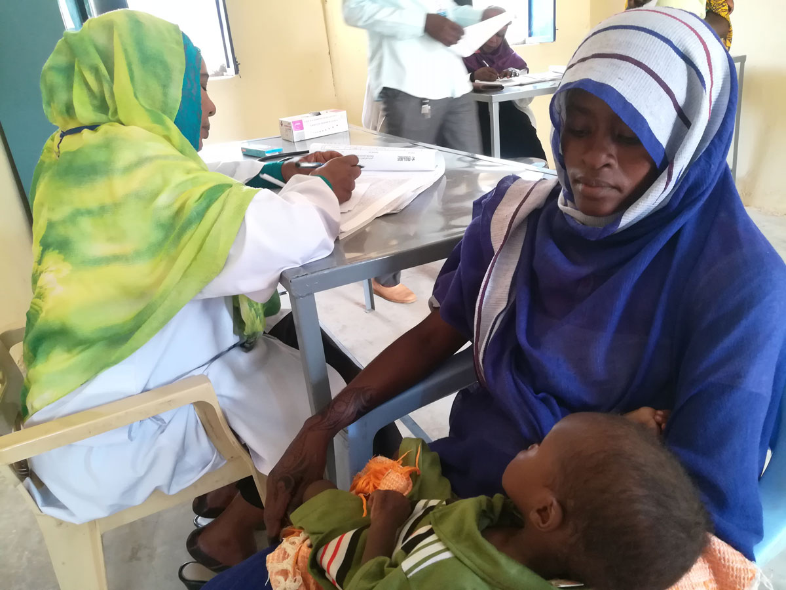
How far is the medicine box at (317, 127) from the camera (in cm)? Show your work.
Edge pixels: (280, 132), (347, 118)
Real span ≈ 25.8 cm
Span in pixels = √((347 - 280)² + (132 - 118)²) = 68 px
Focal length ≈ 560 px
Distance = focal length × real span / span in pixels = 560 × 25.8 / 68 = 212.5 cm
